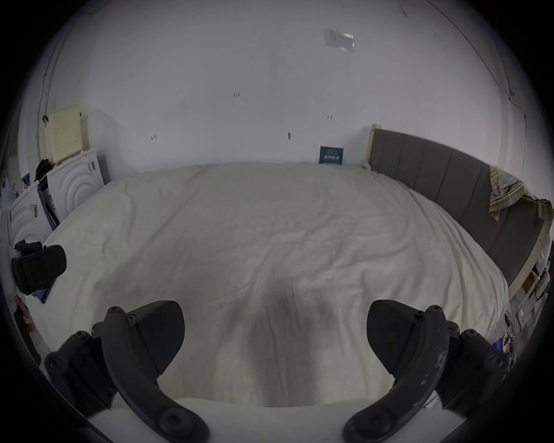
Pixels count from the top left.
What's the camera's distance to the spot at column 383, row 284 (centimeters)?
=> Somewhere near 26.0 centimetres.
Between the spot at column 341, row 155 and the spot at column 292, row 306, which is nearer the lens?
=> Looks like the spot at column 292, row 306.
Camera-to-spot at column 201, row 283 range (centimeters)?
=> Depth: 26.2 centimetres.
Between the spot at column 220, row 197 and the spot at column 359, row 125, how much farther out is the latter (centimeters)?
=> Just about 41.3 centimetres.
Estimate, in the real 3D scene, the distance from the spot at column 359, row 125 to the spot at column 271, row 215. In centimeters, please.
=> I'd say 103.6 centimetres.
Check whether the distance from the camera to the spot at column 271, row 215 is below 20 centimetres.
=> no
